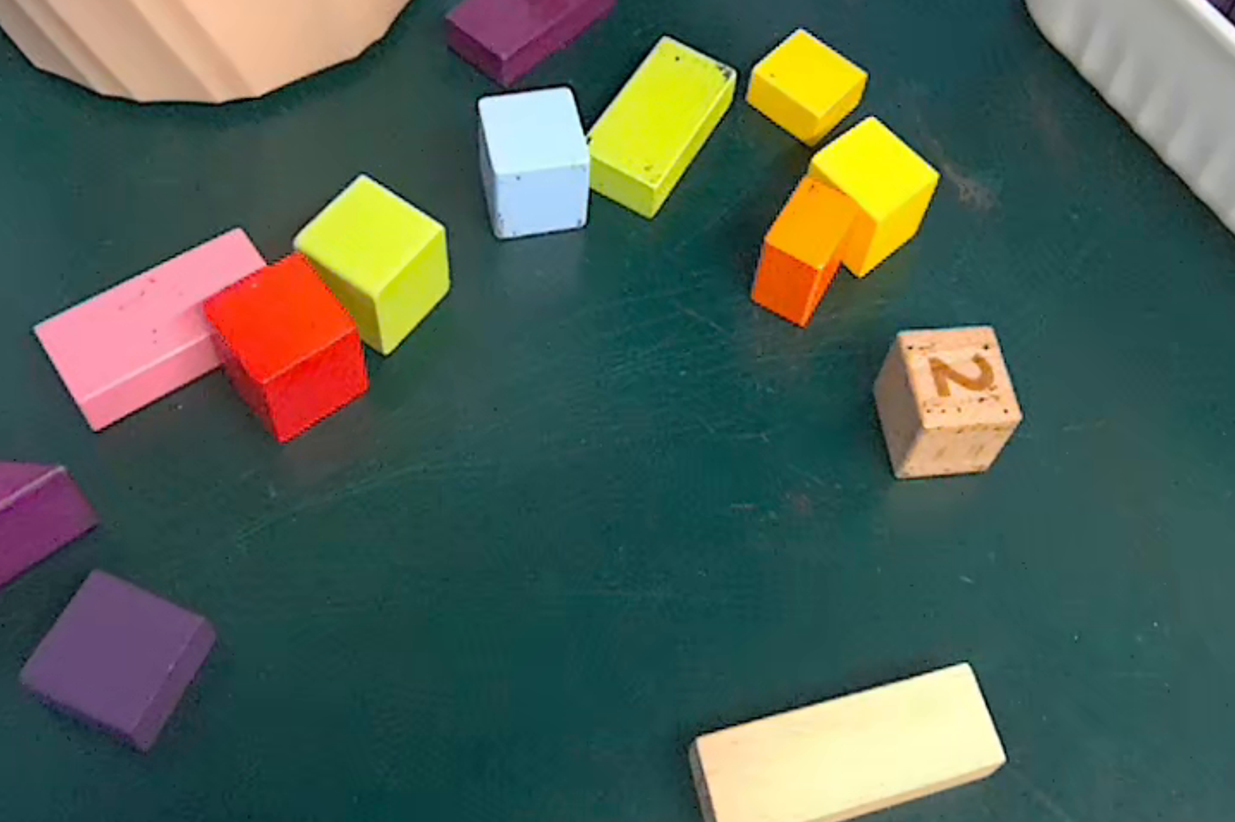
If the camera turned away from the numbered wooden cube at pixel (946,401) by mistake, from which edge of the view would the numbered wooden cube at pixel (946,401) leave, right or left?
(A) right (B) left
A
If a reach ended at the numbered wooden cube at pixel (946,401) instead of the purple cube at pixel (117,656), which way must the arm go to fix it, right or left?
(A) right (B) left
B
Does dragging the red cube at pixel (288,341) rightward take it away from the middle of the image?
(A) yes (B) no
B
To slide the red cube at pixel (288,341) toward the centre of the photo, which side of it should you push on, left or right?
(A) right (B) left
B
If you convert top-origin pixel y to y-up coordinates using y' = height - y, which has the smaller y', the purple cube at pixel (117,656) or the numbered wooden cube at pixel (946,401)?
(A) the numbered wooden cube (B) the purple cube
B
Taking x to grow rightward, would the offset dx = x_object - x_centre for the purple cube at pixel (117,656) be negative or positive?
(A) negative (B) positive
A
